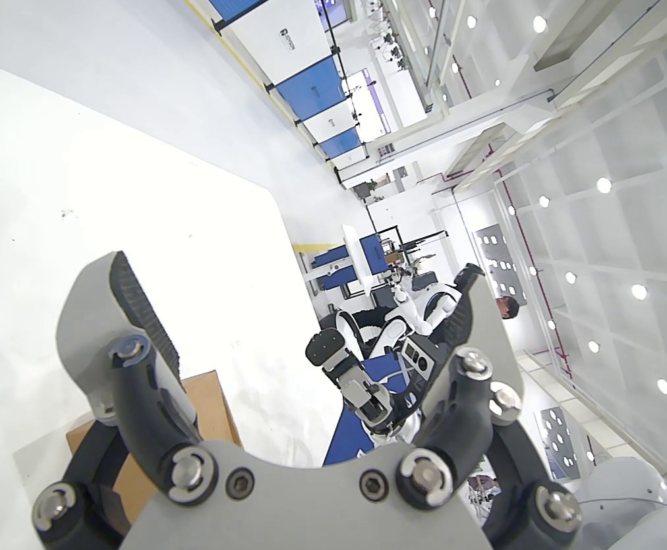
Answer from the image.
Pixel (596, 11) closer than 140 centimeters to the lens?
no

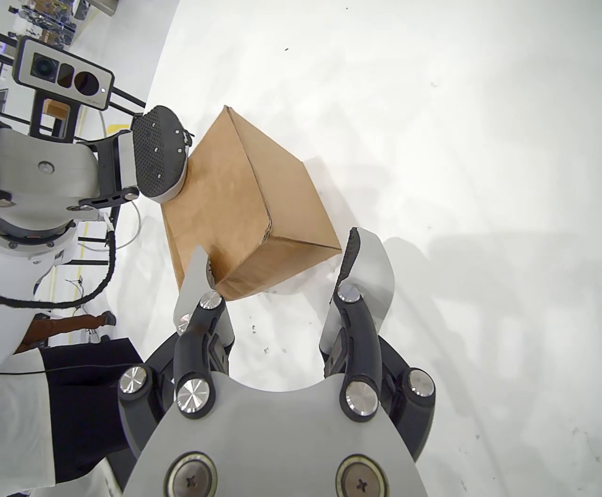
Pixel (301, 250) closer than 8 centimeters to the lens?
no

